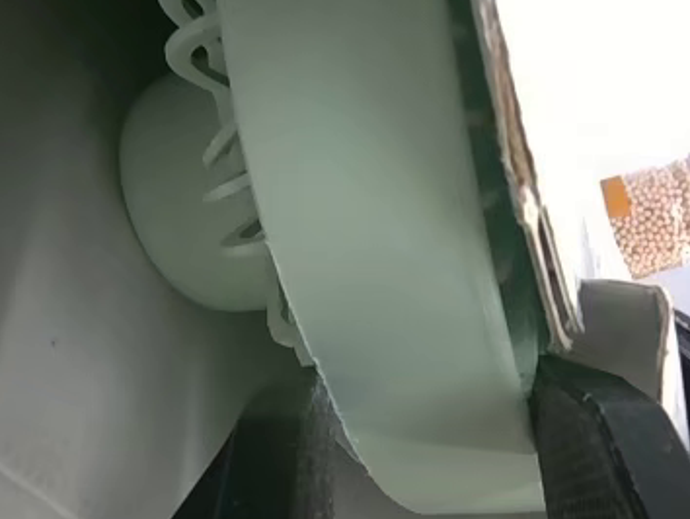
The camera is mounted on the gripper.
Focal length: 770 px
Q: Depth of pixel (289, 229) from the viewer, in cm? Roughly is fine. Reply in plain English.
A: Pixel (289, 229) sits about 8 cm away.
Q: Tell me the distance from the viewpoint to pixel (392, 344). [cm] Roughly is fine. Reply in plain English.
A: Roughly 9 cm.
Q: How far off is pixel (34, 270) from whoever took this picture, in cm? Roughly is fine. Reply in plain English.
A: I'd estimate 12 cm.
